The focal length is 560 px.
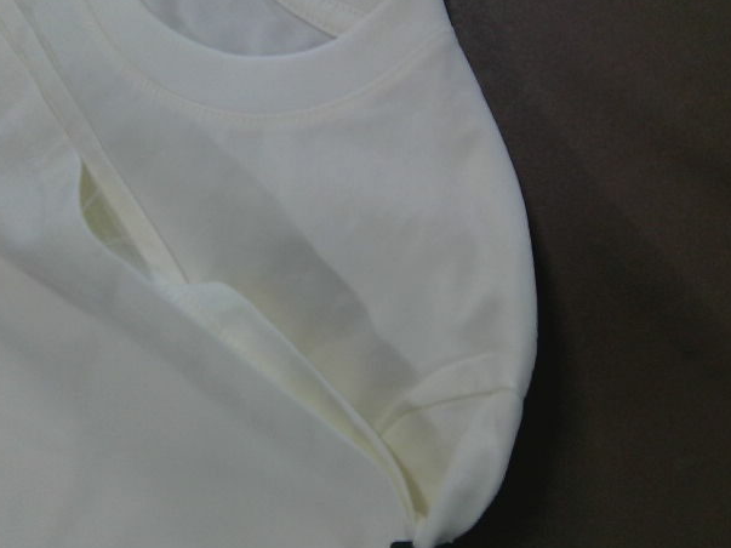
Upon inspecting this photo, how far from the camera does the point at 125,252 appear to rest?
0.699 feet

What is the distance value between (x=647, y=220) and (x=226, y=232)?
0.449ft

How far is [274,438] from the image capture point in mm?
189

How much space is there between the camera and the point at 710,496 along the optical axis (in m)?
0.151

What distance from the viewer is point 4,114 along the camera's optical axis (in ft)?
0.762

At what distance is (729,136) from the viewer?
152mm

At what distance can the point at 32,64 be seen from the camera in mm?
227

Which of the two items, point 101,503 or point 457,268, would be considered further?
point 101,503

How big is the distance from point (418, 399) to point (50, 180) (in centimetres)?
17.1

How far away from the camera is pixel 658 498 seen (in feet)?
0.509

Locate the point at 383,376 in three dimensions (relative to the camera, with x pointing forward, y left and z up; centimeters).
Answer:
(17.9, -0.6, -3.3)

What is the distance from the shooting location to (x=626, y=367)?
15.9 cm

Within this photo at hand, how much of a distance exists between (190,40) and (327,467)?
16.0 cm

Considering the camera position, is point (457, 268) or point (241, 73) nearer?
point (457, 268)

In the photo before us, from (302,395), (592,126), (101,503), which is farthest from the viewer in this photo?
(101,503)

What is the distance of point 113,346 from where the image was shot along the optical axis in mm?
213

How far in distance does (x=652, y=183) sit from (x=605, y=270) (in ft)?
0.092

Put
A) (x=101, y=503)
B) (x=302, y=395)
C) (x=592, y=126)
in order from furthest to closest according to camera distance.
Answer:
(x=101, y=503), (x=302, y=395), (x=592, y=126)

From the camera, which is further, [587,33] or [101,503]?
[101,503]

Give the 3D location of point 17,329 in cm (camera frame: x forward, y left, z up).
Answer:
(22.8, 14.0, -2.2)

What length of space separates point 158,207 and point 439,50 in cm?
11.6

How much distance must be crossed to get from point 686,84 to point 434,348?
0.105m

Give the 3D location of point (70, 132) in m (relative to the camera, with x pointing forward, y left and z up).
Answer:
(0.224, 0.117, 0.056)
